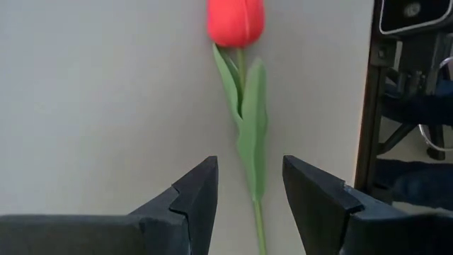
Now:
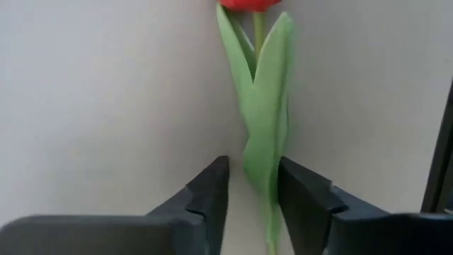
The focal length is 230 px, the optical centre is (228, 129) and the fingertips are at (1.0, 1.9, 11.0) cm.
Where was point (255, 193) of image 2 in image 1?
[242, 164]
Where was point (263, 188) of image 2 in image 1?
[249, 165]
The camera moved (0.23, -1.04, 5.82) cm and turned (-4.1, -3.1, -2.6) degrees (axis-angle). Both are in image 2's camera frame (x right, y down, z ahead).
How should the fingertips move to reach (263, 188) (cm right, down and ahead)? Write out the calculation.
In image 1: (249, 165)
Lens distortion: small
Without the rotation = (249, 165) rotated by (4.1, 3.1, 2.6) degrees = (260, 150)
Parallax in y = 150 - 188 = -38 px
Pixels from centre = 150 - 129 = 21 px
Depth = (focal length · move down - pixels from centre · move ahead) / parallax = (230 · (-1.04) - 21 · 5.82) / (-38) = (-239.2 - 122.22) / (-38) = -361.42 / (-38) = 9.5 cm
Right of the camera = (x - centre x) · depth / focal length = (263 - 228) · 9.5 / 230 = 1.4 cm
Down from the camera = (y - centre y) · depth / focal length = (188 - 129) · 9.5 / 230 = 2.4 cm
Offset = (right, down, depth) - fingertips = (1.4, 2.4, 9.5) - (1.0, 1.9, 11.0) = (0.4, 0.5, -1.5) cm
Is that point where the fingertips would close? yes
